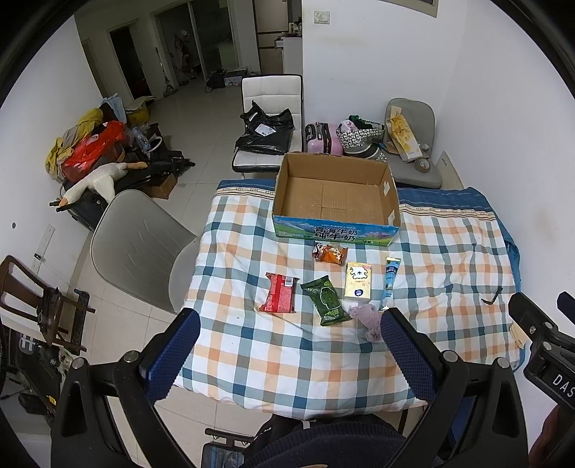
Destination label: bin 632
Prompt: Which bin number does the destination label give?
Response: Bin 632

Prompt: depth check: the spot at (271, 183) vs the spot at (158, 90), which is farther
Response: I'd go with the spot at (158, 90).

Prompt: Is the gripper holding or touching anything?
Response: No, the gripper doesn't appear to be holding or touching anything.

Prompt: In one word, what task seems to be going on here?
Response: Packing

Prompt: For this image, determine the depth of the spot at (201, 72). Give it in cm.
Response: I'd say 343.1 cm.

Prompt: what depth is the spot at (304, 213) at
Give it in cm.
Response: It's 65.8 cm away.

Prompt: Please tell me the depth of the checked tablecloth at (449, 259) as seen from the camera. Give it in cm.
Response: Its depth is about 55.1 cm.

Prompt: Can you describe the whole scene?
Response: A table with a checked cloth stands in a white-walled room with a pale tiled floor, and an open cardboard box sits at its far edge with several small items in front of it. Chairs stand around the table, some with bags and other things on them, and there is a pile of belongings on the left. Black robot arms reach in from the bottom and right of the picture.

